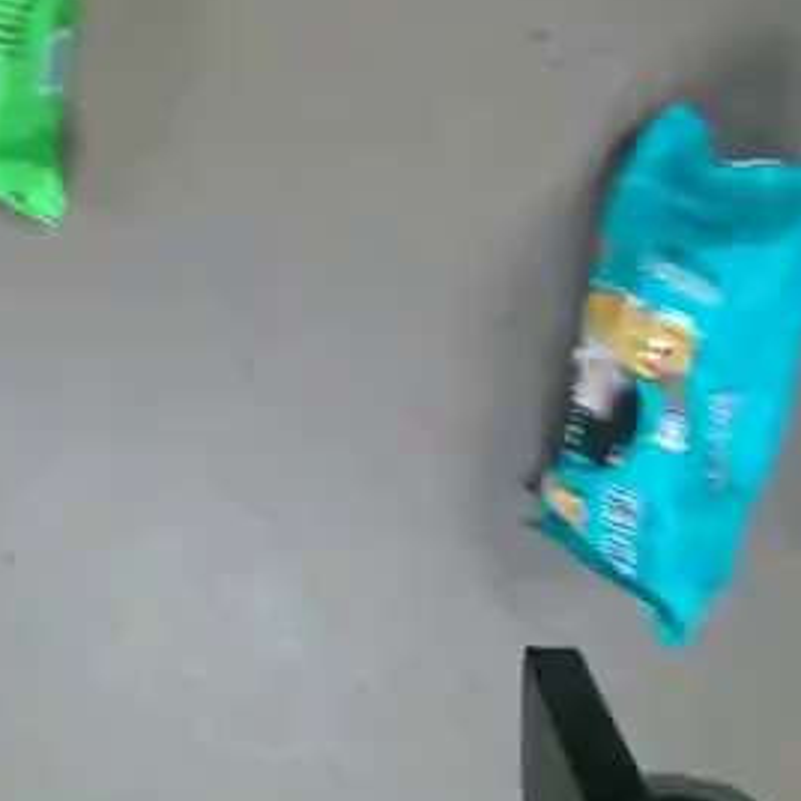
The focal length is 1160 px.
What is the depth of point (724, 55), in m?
0.288
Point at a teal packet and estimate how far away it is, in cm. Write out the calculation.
Pixel: (715, 246)
Opposite edges: (622, 582), (737, 164)
Size in the image = √((737 − 622)² + (582 − 164)²) = 434 px
True size ≈ 10.4 cm
Depth = focal length × true size ÷ size in the image = 1160 × 10.4 ÷ 434 = 27.8 cm
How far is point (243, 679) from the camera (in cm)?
34.4
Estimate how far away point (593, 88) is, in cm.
29.2
